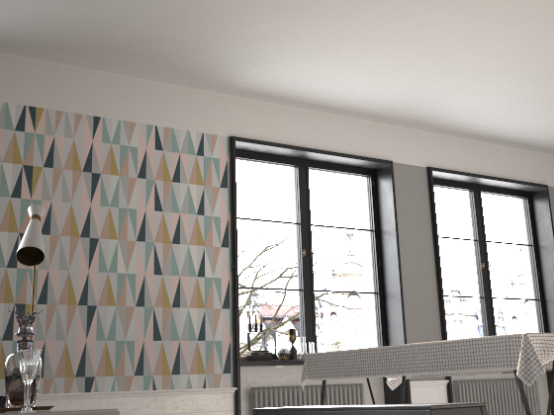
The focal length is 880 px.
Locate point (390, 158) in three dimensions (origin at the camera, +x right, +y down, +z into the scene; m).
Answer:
(1.09, -0.47, 8.43)

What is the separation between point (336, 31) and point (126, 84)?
1.81 m

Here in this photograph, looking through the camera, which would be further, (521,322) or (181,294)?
(521,322)

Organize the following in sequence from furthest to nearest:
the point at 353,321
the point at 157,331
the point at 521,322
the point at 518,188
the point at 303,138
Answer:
1. the point at 521,322
2. the point at 353,321
3. the point at 518,188
4. the point at 303,138
5. the point at 157,331

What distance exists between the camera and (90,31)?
237 inches

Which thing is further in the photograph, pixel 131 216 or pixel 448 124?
pixel 448 124

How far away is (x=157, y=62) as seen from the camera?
6.67 m

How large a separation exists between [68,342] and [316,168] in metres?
2.90

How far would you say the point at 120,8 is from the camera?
224 inches

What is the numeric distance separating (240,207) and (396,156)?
1436 inches

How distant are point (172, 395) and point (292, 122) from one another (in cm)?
260

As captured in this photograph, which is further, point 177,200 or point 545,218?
point 545,218

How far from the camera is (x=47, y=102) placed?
651cm

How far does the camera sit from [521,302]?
55679mm

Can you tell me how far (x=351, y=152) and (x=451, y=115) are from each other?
1037 millimetres

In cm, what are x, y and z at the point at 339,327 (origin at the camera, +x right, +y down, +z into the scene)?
(332, 627, 4703)

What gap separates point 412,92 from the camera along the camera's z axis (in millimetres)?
7566

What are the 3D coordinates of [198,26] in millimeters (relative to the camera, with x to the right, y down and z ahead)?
(-549, -1262, 6008)

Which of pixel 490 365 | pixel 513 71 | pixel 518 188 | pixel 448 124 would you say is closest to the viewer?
pixel 490 365

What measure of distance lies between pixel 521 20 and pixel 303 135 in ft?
7.94

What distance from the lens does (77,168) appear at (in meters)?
6.56

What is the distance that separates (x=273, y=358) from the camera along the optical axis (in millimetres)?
7487

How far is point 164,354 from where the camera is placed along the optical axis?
6701 millimetres
